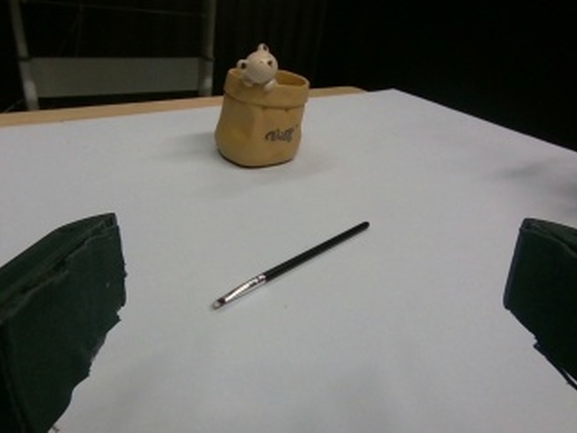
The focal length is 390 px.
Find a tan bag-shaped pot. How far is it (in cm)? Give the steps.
Location: (256, 134)
Edge pixels: (222, 111), (299, 124)
Apparent size = √((299 − 222)² + (124 − 111)²) = 78 px
Real size ≈ 7.2 cm
Distance from the camera = focal length × real size ÷ apparent size = 390 × 7.2 ÷ 78 = 36.0 cm
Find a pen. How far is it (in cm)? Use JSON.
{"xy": [271, 275], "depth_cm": 23.7}
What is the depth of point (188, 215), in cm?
28.4
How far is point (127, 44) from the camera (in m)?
1.710
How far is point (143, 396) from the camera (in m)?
0.163
